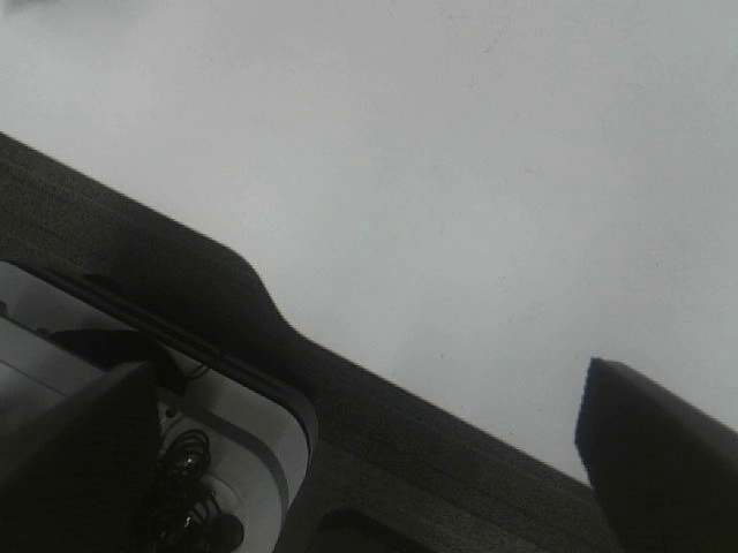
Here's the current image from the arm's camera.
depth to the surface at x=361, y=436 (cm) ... 109.1
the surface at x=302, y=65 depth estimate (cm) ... 32.7
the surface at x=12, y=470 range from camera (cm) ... 7.7
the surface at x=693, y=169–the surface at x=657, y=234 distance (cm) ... 4.1
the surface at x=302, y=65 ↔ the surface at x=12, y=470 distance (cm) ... 28.5
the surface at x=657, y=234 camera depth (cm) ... 31.3
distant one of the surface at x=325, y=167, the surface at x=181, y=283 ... surface at x=181, y=283
